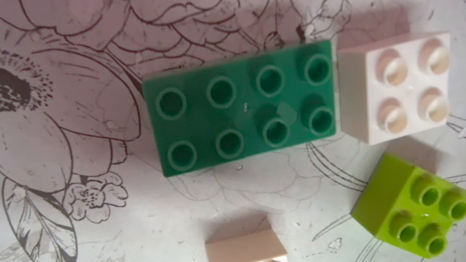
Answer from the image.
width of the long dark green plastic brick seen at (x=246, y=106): 3.1 cm.
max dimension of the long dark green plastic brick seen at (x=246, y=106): 6.2 cm.
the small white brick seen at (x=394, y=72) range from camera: 11.2 cm.
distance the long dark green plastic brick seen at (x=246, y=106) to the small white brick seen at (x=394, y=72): 5.3 cm.
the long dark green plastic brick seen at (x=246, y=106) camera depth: 10.9 cm.
